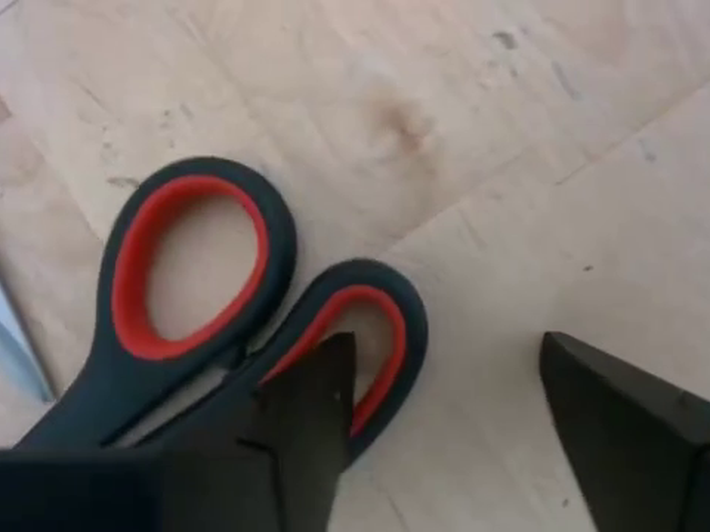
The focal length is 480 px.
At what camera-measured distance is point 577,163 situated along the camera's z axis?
0.340 feet

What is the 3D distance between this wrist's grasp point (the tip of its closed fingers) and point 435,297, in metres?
0.01

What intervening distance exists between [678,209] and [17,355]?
147 millimetres

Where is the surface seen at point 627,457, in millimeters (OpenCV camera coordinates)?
(42, 29, 69)

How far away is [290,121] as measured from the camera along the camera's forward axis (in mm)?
103

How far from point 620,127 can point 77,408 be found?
13.2 cm

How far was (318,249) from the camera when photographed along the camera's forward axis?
0.10 metres

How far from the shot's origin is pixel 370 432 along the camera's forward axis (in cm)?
9.8

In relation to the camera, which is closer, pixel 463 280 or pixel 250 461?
pixel 250 461

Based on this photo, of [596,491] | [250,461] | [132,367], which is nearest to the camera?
[250,461]

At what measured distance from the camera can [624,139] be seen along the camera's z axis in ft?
0.34

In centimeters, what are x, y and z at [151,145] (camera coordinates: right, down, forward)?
(-4.1, -2.5, 10.2)

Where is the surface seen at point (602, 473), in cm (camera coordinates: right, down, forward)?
(4.2, 3.5, 7.7)

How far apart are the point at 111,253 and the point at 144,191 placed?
0.048 ft

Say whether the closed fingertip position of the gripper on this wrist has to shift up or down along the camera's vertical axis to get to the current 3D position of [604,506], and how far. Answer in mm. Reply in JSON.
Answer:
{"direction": "down", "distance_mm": 21}

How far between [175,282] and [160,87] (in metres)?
0.04

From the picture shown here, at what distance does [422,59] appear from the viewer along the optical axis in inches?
4.06

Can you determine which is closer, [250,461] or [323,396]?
[250,461]

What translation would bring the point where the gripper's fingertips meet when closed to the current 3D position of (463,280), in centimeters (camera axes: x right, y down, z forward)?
(0.3, -1.6, -0.4)

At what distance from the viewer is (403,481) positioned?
10.0 cm

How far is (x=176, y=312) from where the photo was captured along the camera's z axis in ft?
0.34

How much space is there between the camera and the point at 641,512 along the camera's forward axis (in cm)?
6.6

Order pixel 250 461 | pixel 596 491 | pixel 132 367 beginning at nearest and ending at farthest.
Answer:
pixel 250 461
pixel 596 491
pixel 132 367

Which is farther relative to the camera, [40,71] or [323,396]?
[40,71]

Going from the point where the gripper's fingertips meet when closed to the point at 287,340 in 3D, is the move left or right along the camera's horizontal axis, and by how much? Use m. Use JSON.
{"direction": "left", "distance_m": 0.034}

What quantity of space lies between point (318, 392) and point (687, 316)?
87 mm
